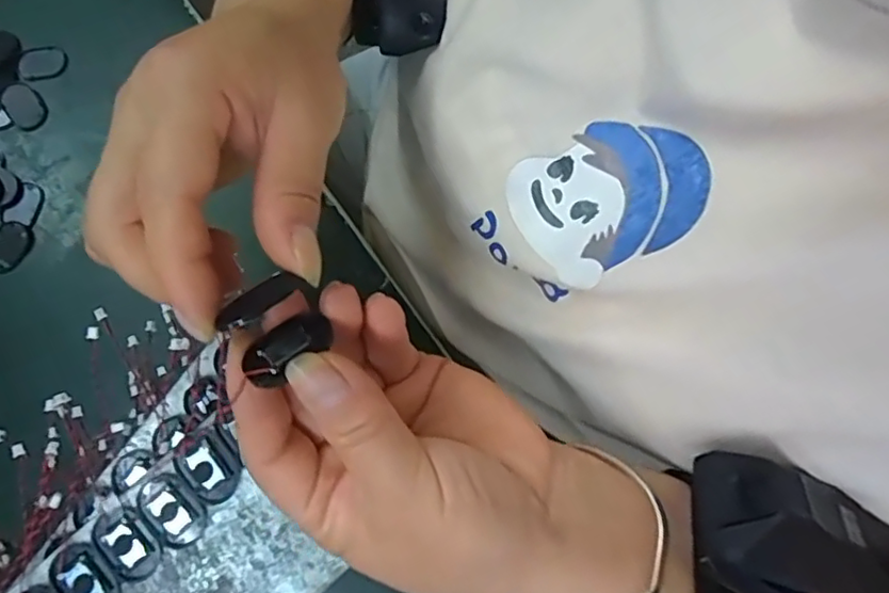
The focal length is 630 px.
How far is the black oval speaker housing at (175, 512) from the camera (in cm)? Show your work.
Edges: (145, 482), (194, 542)
Real size: about 2.9 cm
Size in the image = sqrt((194 - 145)^2 + (542 - 482)^2) = 77 px
Depth = focal length * real size / size in the image = 630 * 2.9 / 77 = 23.7 cm
